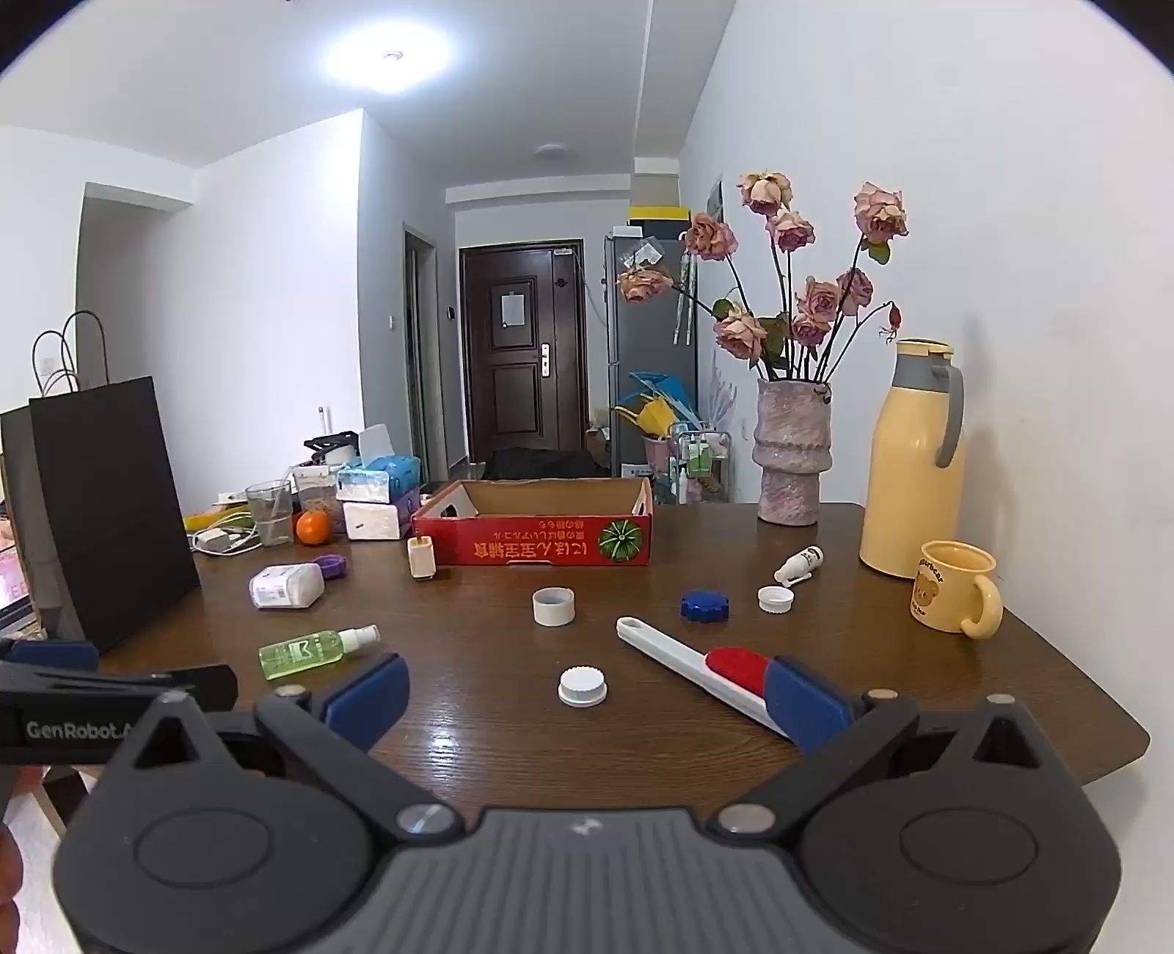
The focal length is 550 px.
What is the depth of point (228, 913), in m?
0.03
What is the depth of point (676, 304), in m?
3.18
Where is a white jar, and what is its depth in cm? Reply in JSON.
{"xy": [287, 585], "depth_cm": 59.8}
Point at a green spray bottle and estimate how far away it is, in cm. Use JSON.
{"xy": [312, 652], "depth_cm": 47.9}
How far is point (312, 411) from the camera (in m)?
2.93
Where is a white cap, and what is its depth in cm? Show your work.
Position in the image: (582, 686)
Edge pixels: (558, 687), (607, 687)
Apparent span = 607 − 558 = 49 px
Physical span ≈ 4.2 cm
Distance = focal length × physical span ÷ apparent span = 550 × 4.2 ÷ 49 = 47.1 cm
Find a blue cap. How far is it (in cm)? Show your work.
Position in the image: (704, 607)
Edge pixels: (680, 607), (729, 607)
Apparent span = 729 − 680 = 49 px
Physical span ≈ 5.4 cm
Distance = focal length × physical span ÷ apparent span = 550 × 5.4 ÷ 49 = 60.6 cm
